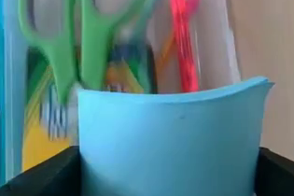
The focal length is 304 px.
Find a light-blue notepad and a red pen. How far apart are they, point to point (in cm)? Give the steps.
Light-blue notepad: pixel (166, 183), depth ≈ 8.1 cm
Red pen: pixel (183, 28), depth ≈ 19.6 cm
Offset in the image plane ≈ 7.5 cm
Depth offset = 19.6 − 8.1 = 11.5 cm
Distance = √(offset in the image plane² + depth offset²) = √(7.5² + 11.5²) = 13.7 cm
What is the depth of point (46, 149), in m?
0.16
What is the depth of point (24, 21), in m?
0.17
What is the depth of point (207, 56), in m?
0.20
